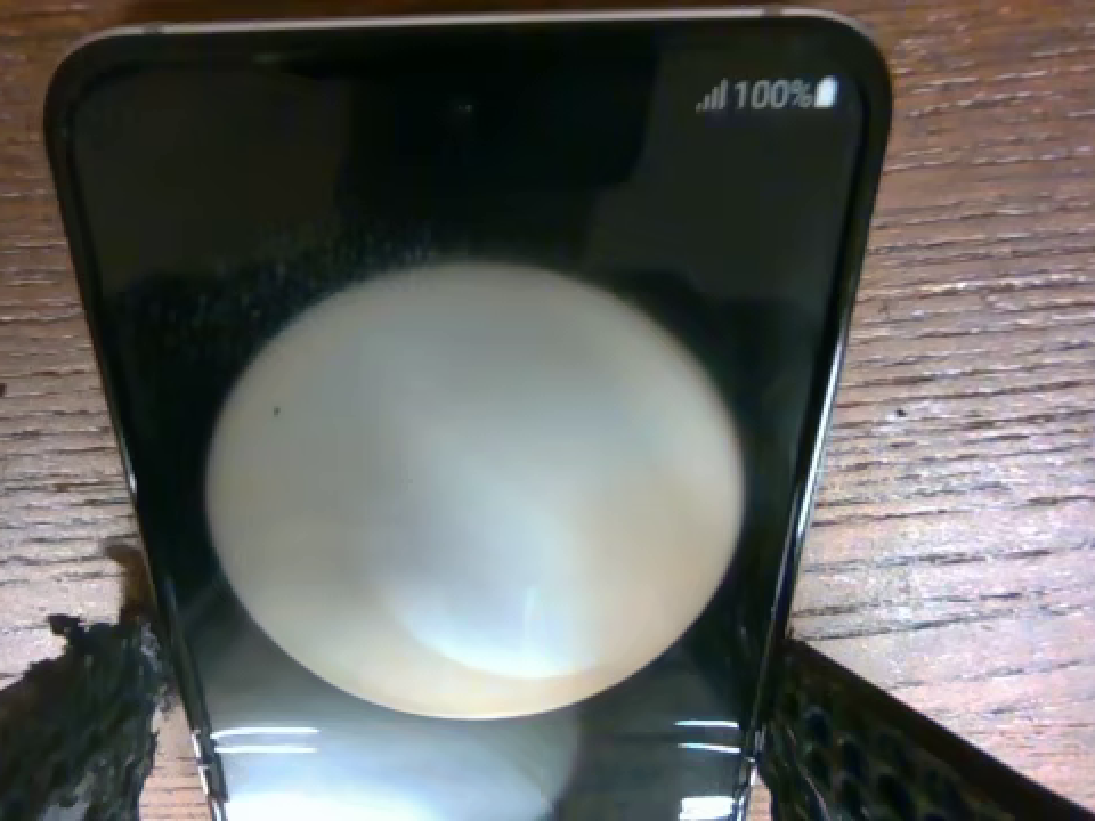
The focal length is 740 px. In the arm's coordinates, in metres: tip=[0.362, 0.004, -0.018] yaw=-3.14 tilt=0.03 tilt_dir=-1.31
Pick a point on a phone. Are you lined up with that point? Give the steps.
Phone: pixel (404, 208)
Where the gripper would land: (461, 673)
Error right in the image ~ -0.006 m
Error up in the image ~ 0.059 m
Image right, in the arm's axes = (cos(yaw), sin(yaw)) = (cos(-3.14), sin(-3.14)) = (-1.000, -0.002)
Image up, in the arm's axes = (-sin(yaw), cos(yaw)) = (0.002, -1.000)
Move = error right * image right + error up * image up = -0.006 * (-1.000, -0.002) + 0.059 * (0.002, -1.000) = (0.006, -0.059) m
New position = tip + move = (0.362, 0.004) + (0.006, -0.059) = (0.368, -0.055) m
Distance to move = sqrt(0.006**2 + (-0.059)**2) = 0.059 m
Lined up (within 0.02 m)? 0.059 >= 0.02, so no
